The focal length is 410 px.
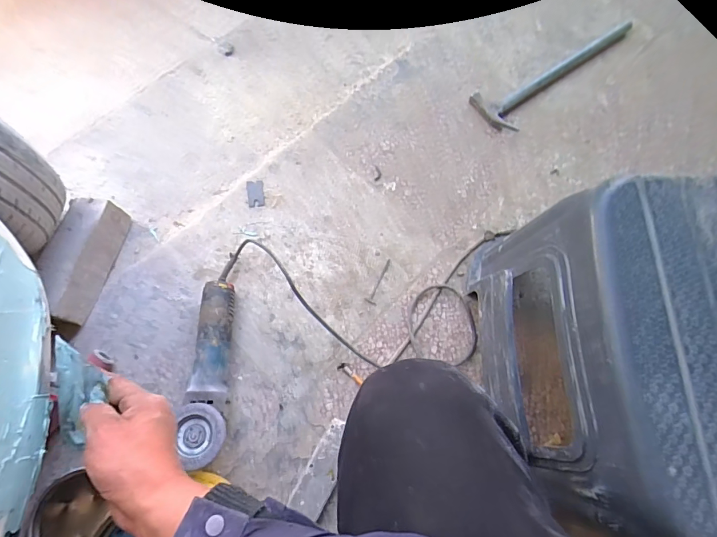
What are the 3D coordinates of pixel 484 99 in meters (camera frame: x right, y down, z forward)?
(0.275, -0.368, 0.888)

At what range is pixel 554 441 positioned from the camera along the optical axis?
697 mm

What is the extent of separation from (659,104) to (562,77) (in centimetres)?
24.6

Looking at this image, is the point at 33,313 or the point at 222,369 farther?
the point at 222,369

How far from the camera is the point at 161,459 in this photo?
35.3cm

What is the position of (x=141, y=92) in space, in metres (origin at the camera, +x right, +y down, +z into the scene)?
(-0.475, -0.386, 0.892)

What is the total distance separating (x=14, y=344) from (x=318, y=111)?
69.2 centimetres

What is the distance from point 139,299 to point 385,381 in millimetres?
552

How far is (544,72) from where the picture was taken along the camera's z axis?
3.070ft

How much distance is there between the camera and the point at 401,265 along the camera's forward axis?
782 mm

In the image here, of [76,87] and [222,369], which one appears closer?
[222,369]

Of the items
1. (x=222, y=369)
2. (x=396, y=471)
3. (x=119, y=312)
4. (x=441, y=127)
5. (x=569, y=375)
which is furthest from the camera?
(x=441, y=127)

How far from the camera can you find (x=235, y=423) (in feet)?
2.240

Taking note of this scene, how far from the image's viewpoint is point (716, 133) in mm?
945

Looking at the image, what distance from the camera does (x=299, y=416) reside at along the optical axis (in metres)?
0.692

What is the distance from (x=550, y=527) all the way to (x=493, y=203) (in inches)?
24.57

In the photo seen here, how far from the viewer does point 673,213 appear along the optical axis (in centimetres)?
46.8

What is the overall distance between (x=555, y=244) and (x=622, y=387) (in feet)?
0.633

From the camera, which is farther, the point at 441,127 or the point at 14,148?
the point at 441,127

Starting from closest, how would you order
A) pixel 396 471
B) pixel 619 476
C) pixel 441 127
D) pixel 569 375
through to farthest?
pixel 396 471 < pixel 619 476 < pixel 569 375 < pixel 441 127

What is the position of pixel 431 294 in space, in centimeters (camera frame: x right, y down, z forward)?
(13.8, 4.9, 76.6)

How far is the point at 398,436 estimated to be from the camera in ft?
1.122

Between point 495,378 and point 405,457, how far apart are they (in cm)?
32.0
